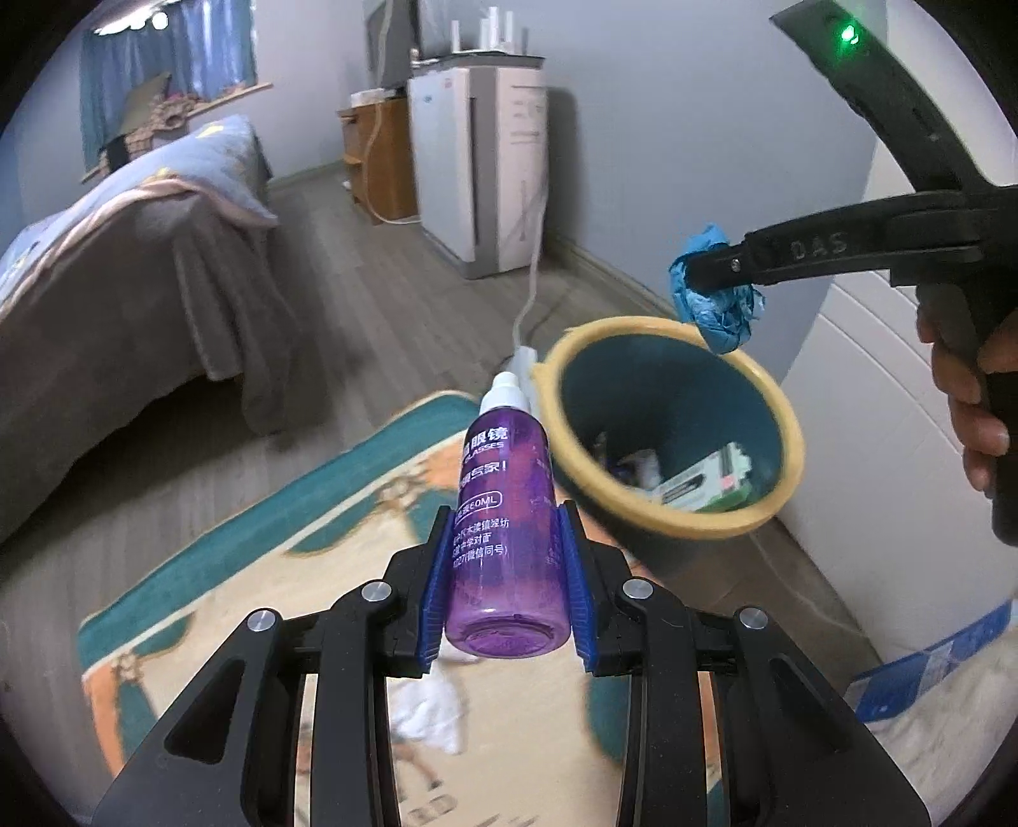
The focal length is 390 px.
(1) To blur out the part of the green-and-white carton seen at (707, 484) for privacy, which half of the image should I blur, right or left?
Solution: right
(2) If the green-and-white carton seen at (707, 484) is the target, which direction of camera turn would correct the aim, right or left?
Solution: right
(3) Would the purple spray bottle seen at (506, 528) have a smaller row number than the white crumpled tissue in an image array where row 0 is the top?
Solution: yes
